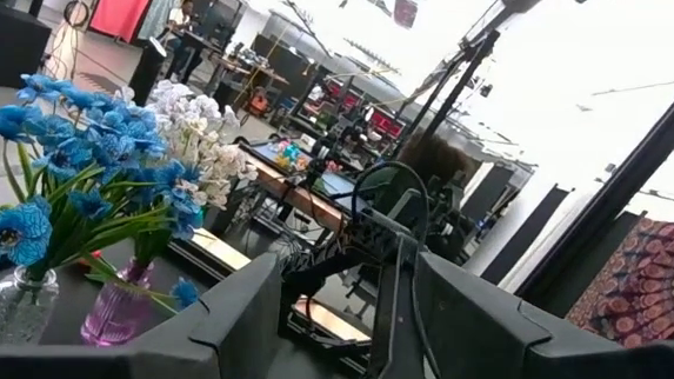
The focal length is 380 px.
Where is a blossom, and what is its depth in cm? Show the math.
Position in the image: (5, 120)
Endpoints: (10, 139), (12, 105)
Apparent span = sqrt((12 - 10)**2 + (139 - 105)**2) = 34 px
Real span ~ 2.5 cm
Distance = focal length * real span / apparent span = 380 * 2.5 / 34 = 27.9 cm
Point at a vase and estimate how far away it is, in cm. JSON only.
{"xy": [18, 314], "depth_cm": 36.5}
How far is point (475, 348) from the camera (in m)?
0.072
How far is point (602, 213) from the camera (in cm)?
60.3
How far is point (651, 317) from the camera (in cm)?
214.8
